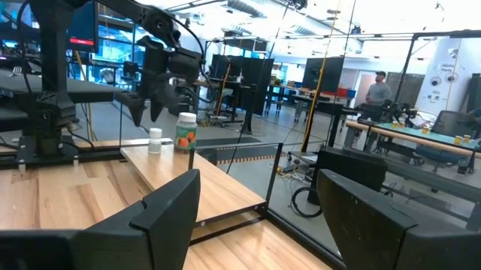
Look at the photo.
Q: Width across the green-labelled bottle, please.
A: 59 mm
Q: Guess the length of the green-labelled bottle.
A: 108 mm
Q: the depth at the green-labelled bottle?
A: 708 mm
